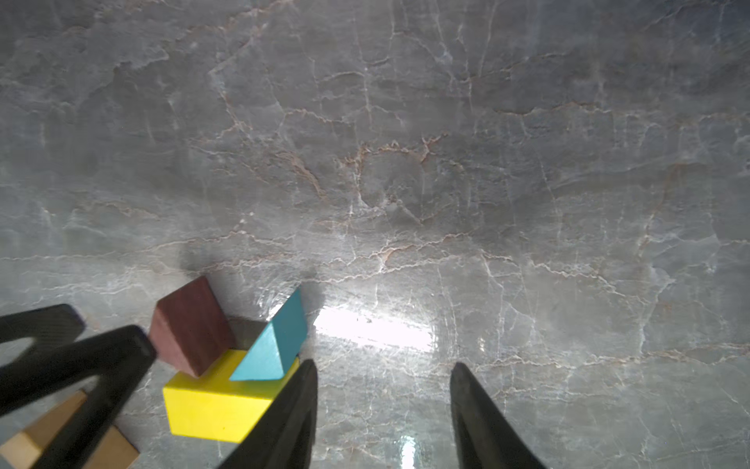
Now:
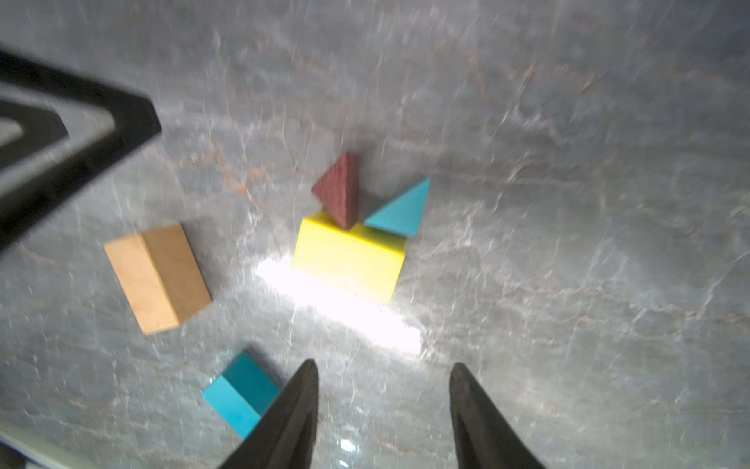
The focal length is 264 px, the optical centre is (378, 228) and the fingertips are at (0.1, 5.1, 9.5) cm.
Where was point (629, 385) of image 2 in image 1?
[585, 446]
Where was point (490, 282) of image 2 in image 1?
[399, 376]
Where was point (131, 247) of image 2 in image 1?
out of view
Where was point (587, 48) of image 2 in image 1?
[410, 116]
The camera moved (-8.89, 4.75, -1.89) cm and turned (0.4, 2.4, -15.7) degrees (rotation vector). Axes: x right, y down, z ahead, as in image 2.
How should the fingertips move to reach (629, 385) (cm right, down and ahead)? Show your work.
In image 1: (585, 446)
Lens distortion: small
Without the rotation = (585, 446) rotated by (-0.4, -2.4, 15.7) degrees = (504, 489)
Disparity in x = 504 − 629 = -125 px
Pixels from centre = 504 − 378 = 126 px
Depth = (focal length × move right − pixels from centre × move ahead) ÷ disparity = (264 × (-8.89) − 126 × (-1.89)) ÷ (-125) = (-2346.96 − (-238.14)) ÷ (-125) = -2108.82 ÷ (-125) = 16.9 cm
Right of the camera ≈ 16.1 cm
Down from the camera ≈ 9.5 cm
From the fingertips = (right, down, depth) − fingertips = (16.1, 9.5, 16.9) − (0.1, 5.1, 9.5) = (16.0, 4.4, 7.4) cm
Between the fingers? no
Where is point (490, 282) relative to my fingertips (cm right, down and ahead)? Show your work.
In image 1: (399, 376)
Lens distortion: small
Without the rotation = (399, 376) rotated by (-0.4, -2.4, 15.7) degrees = (347, 377)
Disparity in x = 347 − 490 = -143 px
Pixels from centre = 347 − 378 = -31 px
Depth = (focal length × move right − pixels from centre × move ahead) ÷ disparity = (264 × (-8.89) − (-31) × (-1.89)) ÷ (-143) = (-2346.96 − 58.59) ÷ (-143) = -2405.55 ÷ (-143) = 16.8 cm
Right of the camera ≈ 7.1 cm
Down from the camera ≈ 3.3 cm
From the fingertips = (right, down, depth) − fingertips = (7.1, 3.3, 16.8) − (0.1, 5.1, 9.5) = (7.0, -1.8, 7.3) cm
Between the fingers? no
